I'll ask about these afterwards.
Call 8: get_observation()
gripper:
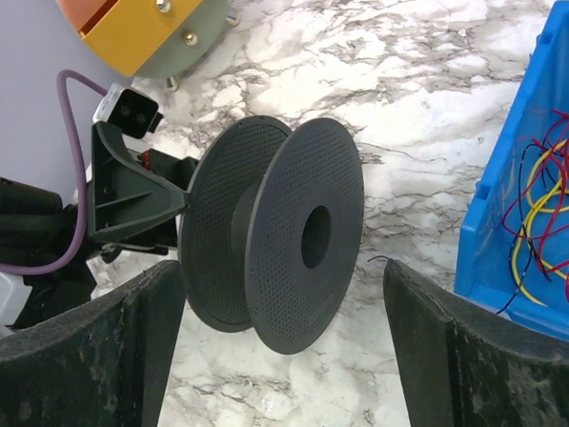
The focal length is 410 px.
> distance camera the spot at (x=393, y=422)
0.361 m
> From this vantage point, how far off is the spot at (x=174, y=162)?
0.417 m
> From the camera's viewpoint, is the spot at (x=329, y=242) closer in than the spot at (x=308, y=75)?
Yes
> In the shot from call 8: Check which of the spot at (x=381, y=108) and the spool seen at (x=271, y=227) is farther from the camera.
The spot at (x=381, y=108)
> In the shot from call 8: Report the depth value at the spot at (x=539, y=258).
0.344 m
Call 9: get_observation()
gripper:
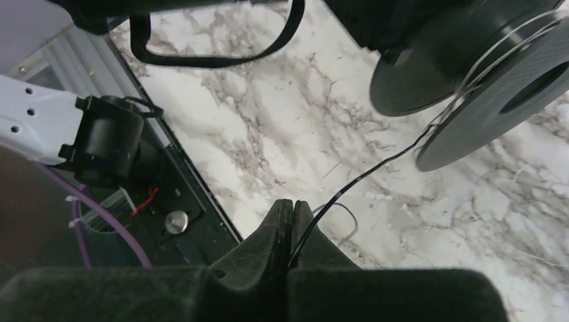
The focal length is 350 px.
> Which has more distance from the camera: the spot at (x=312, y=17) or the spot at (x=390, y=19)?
The spot at (x=312, y=17)
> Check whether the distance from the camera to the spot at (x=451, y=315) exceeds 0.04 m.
No
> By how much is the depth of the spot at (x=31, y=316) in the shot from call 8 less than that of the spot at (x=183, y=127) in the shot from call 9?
0.096 m
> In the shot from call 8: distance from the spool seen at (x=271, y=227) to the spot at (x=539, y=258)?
0.245 m
